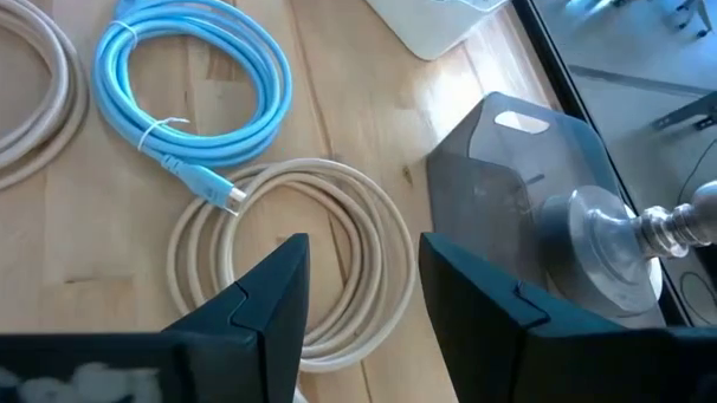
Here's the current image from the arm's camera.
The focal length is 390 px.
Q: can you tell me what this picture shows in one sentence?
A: an open black gripper is above a wooden table with coiled blue and beige cables, a grey translucent bin with a shiny metal object by it, and part of a white container.
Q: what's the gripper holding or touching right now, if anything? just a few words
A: nothing, its jaws are open
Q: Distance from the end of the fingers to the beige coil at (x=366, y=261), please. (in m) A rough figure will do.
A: Around 0.18 m to the beige coil at (x=366, y=261).
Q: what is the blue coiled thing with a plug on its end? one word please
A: cable
